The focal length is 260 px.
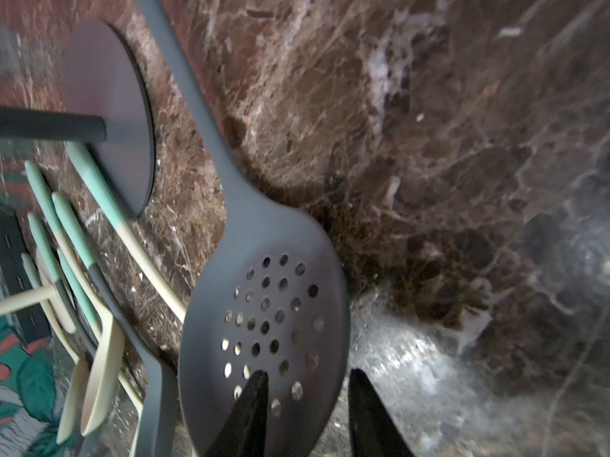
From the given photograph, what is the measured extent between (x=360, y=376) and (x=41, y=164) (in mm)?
441

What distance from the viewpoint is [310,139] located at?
115 millimetres

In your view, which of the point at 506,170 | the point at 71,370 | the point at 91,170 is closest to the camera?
the point at 506,170

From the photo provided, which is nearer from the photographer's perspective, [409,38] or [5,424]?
[409,38]

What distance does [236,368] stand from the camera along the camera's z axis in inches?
4.64

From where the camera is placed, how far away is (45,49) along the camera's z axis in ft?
0.80

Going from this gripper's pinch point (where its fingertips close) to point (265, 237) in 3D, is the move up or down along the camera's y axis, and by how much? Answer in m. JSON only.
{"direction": "up", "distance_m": 0.049}

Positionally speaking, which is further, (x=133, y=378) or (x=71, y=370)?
(x=71, y=370)

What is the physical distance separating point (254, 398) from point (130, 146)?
0.19m

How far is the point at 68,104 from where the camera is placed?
232 mm

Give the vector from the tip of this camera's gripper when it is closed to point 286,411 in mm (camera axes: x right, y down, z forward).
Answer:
(-8, 10, -1)

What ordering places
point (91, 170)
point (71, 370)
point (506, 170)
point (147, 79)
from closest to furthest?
point (506, 170) < point (147, 79) < point (91, 170) < point (71, 370)

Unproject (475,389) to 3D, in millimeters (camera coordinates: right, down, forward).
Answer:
(66, 58, 97)

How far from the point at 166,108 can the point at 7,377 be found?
83.6cm

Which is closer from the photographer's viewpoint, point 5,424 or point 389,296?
point 389,296

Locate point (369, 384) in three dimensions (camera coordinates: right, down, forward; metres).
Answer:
(0.021, 0.047, 0.081)

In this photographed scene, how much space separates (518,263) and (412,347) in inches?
1.98

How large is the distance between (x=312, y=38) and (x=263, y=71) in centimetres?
2.7

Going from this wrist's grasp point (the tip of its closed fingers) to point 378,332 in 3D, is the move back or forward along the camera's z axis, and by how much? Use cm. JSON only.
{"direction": "forward", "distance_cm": 2.1}

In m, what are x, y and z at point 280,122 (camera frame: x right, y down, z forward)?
(-0.011, -0.046, 0.121)

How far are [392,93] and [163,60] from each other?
142 mm

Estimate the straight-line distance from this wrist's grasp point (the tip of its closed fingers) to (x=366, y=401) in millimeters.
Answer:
27

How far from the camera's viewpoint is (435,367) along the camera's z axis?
0.10 m

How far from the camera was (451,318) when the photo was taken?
0.320 feet

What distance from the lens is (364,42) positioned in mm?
95

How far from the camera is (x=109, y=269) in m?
0.27

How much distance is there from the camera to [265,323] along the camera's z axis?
11.8 cm
